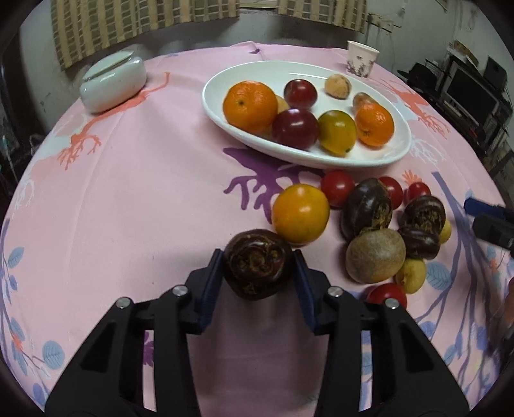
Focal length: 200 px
**Question:** Dragging the mouse pointer from the yellow-green fruit at <411, 277> to the dark brown mottled fruit at <257, 257> in this image, which way would it move, right or left?
**Answer:** left

**Question:** If the dark brown mottled fruit at <257, 257> were moved to the other side of the paper cup, which way would it travel in the picture, right or left?
**Answer:** right

**Question:** Which wording, closer to or farther from, turns 'the dark brown mottled fruit at <257, 257> is ___ the lens than the paper cup' into a correct statement?
**Answer:** closer to

**Question:** With x increasing rightward, is the step dx from the image centre to the paper cup positive?
**Answer:** yes

**Question:** If x-coordinates increased from the right edge toward the left edge, would the yellow tomato at <300, 212> have a higher x-coordinate than the yellow-green fruit at <411, 277>?
**Answer:** yes

